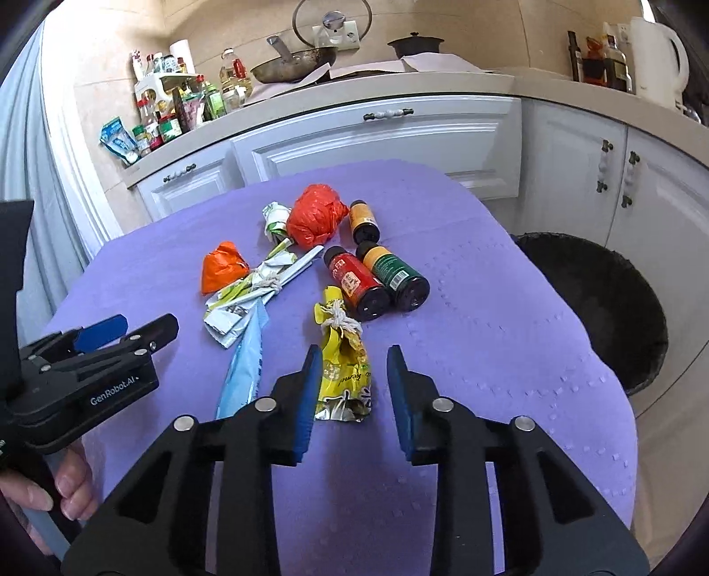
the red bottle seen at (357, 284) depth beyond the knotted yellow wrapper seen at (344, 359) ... 1.2 inches
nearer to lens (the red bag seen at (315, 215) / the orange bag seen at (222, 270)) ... the orange bag
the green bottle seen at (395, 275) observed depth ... 6.4 inches
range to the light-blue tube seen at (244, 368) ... 5.5 inches
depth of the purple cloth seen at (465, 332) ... 5.7 inches
